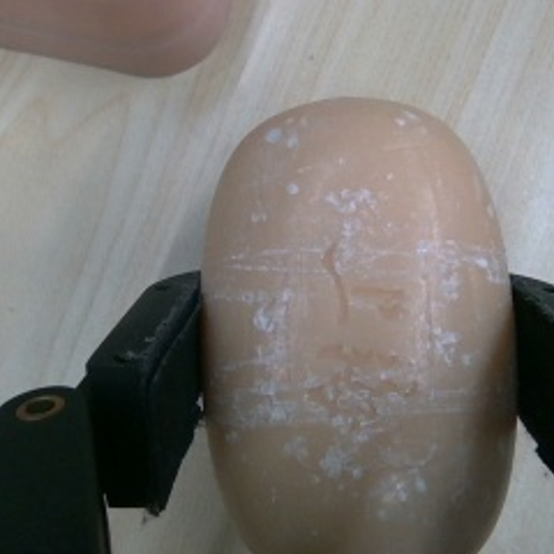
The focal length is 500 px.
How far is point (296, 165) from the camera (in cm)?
8.2
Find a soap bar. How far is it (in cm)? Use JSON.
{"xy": [358, 322], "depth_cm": 7.5}
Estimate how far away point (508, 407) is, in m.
0.083
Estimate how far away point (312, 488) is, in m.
0.072
